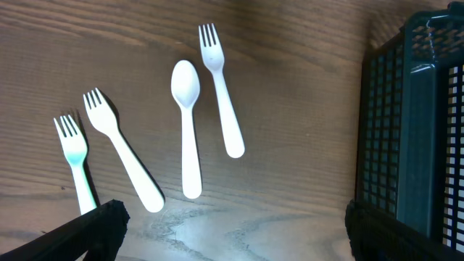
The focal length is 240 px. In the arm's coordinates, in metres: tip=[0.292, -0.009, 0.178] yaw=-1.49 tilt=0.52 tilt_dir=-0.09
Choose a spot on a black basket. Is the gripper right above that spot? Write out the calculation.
Black basket: at (399, 94)
Going straight down, the gripper lands at: (217, 166)
Offset right in the image ≈ 0.173 m
Offset up in the image ≈ 0.077 m
Image right, in the arm's axes = (cos(yaw), sin(yaw)) = (cos(-1.49), sin(-1.49)) = (0.081, -0.997)
Image up, in the arm's axes = (-sin(yaw), cos(yaw)) = (0.997, 0.081)
Move = offset right × image right + offset up × image up = 0.173 × (0.081, -0.997) + 0.077 × (0.997, 0.081) = (0.091, -0.166) m
Target = tip + move = (0.292, -0.009) + (0.091, -0.166) = (0.383, -0.175) m
Length of the move = √(0.091² + (-0.166)²) = 0.189 m
Lined up (within 0.02 m)? 0.189 ≥ 0.02, so no
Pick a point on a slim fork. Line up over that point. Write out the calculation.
Slim fork: at (210, 44)
Going straight down, the gripper lands at: (217, 166)
Offset right in the image ≈ -0.011 m
Offset up in the image ≈ 0.146 m
Image right, in the arm's axes = (cos(yaw), sin(yaw)) = (cos(-1.49), sin(-1.49)) = (0.081, -0.997)
Image up, in the arm's axes = (-sin(yaw), cos(yaw)) = (0.997, 0.081)
Move = offset right × image right + offset up × image up = -0.011 × (0.081, -0.997) + 0.146 × (0.997, 0.081) = (0.145, 0.023) m
Target = tip + move = (0.292, -0.009) + (0.145, 0.023) = (0.437, 0.014) m
Length of the move = √(0.145² + 0.023²) = 0.147 m
Lined up before moving (within 0.02 m)? 0.147 ≥ 0.02, so no
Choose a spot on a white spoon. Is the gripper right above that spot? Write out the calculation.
White spoon: at (184, 80)
Going straight down, the gripper lands at: (217, 166)
Offset right in the image ≈ -0.041 m
Offset up in the image ≈ 0.102 m
Image right, in the arm's axes = (cos(yaw), sin(yaw)) = (cos(-1.49), sin(-1.49)) = (0.081, -0.997)
Image up, in the arm's axes = (-sin(yaw), cos(yaw)) = (0.997, 0.081)
Move = offset right × image right + offset up × image up = -0.041 × (0.081, -0.997) + 0.102 × (0.997, 0.081) = (0.098, 0.049) m
Target = tip + move = (0.292, -0.009) + (0.098, 0.049) = (0.390, 0.040) m
Length of the move = √(0.098² + 0.049²) = 0.110 m
Lined up (within 0.02 m)? 0.110 ≥ 0.02, so no
